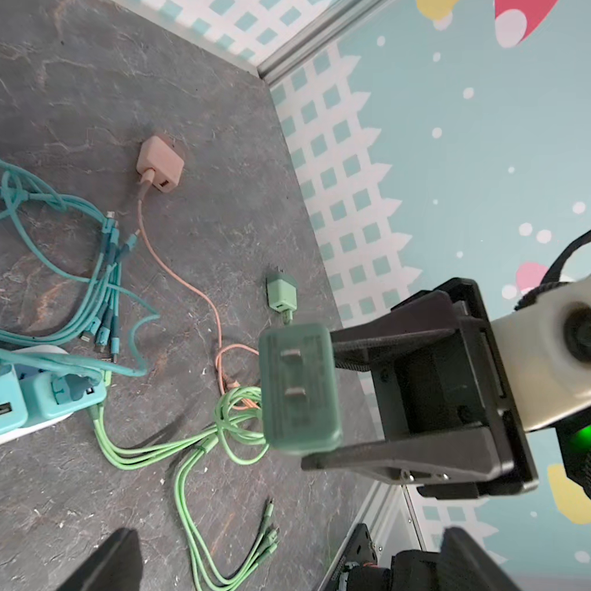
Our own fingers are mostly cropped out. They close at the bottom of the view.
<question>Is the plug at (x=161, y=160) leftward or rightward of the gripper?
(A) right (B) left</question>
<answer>(B)</answer>
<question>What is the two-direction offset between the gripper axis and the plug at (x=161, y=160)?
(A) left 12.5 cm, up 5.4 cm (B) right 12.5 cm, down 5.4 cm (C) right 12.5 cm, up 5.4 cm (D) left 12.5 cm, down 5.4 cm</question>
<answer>(A)</answer>
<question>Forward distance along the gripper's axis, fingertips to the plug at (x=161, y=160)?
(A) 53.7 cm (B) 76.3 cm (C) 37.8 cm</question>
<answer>(C)</answer>
